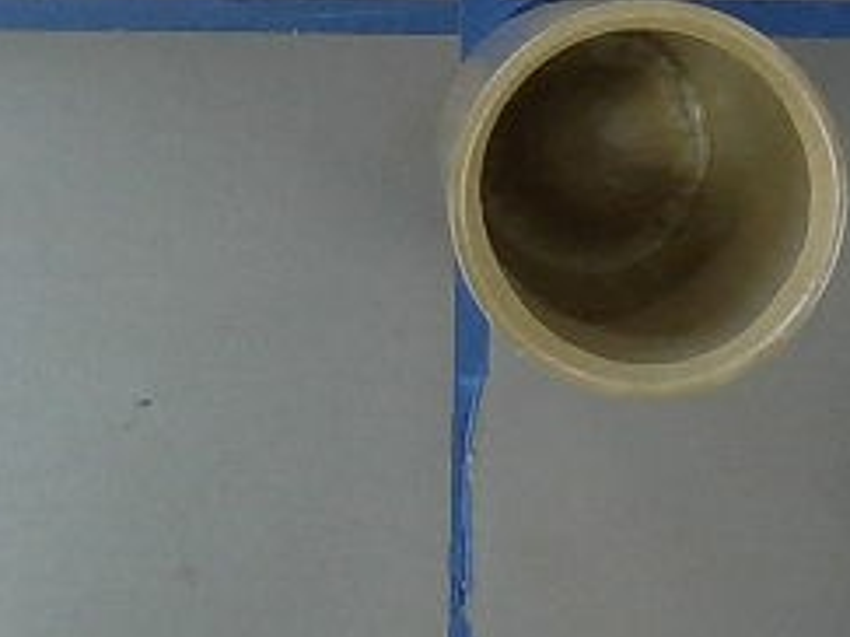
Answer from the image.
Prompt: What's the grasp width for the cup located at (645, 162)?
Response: 0.081m

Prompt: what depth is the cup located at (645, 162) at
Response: 0.445m

